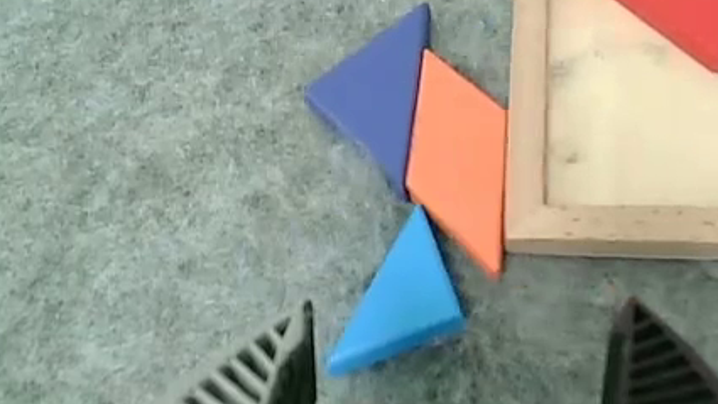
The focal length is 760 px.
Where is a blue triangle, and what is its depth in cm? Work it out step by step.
Pixel: (401, 306)
Edge pixels: (370, 287), (453, 335)
Apparent size = √((453 - 370)² + (335 - 287)²) = 96 px
Physical size ≈ 2.3 cm
Depth = focal length × physical size / apparent size = 760 × 2.3 / 96 = 18.2 cm
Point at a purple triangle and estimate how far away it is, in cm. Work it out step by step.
Pixel: (375, 97)
Edge pixels: (309, 84), (416, 101)
Apparent size = √((416 - 309)² + (101 - 84)²) = 108 px
Physical size ≈ 3.2 cm
Depth = focal length × physical size / apparent size = 760 × 3.2 / 108 = 22.5 cm
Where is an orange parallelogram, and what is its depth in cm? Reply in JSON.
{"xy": [462, 158], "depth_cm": 20.3}
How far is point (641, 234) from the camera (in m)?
0.18
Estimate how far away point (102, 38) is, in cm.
25.5
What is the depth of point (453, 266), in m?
0.19
